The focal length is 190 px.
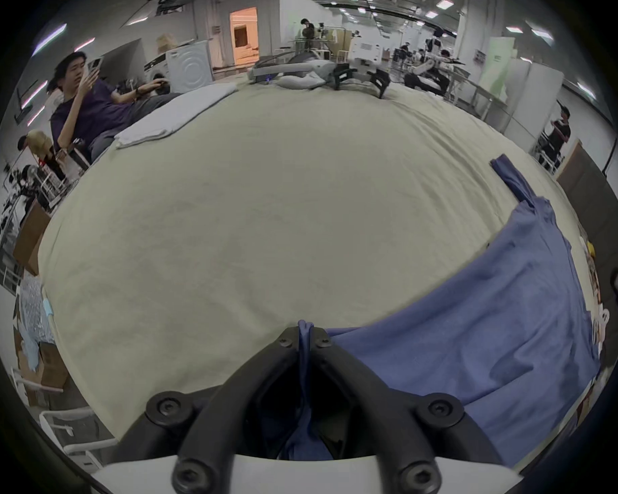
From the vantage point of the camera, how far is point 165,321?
0.117 m

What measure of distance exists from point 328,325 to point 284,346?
0.151 feet

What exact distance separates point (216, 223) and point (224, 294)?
0.228ft

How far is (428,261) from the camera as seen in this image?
14.9 cm

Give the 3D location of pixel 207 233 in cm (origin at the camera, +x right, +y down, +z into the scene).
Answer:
(-9.3, -1.3, 15.8)

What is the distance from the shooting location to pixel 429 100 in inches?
19.81

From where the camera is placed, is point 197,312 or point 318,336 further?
point 197,312

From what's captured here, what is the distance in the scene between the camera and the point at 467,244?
0.160 meters

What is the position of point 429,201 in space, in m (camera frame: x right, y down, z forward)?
(0.138, -0.052, 0.188)

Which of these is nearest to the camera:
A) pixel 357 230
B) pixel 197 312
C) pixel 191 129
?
pixel 197 312

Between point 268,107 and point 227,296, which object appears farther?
point 268,107

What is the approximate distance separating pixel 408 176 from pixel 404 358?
0.202 metres

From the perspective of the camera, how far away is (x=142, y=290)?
0.415ft

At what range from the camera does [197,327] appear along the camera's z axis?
11.7 centimetres

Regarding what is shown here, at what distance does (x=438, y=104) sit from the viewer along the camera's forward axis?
493 millimetres

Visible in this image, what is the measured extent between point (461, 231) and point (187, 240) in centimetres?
28.3

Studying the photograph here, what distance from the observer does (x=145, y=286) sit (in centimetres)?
12.9

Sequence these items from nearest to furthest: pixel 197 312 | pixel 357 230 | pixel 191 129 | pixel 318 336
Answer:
pixel 318 336, pixel 197 312, pixel 357 230, pixel 191 129

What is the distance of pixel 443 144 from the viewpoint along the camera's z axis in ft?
0.912

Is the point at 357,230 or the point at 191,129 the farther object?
the point at 191,129

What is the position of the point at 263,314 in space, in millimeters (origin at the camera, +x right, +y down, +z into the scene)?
(-32, 47, 126)

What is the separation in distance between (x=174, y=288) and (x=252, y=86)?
0.637 m

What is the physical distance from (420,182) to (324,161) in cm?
12.4
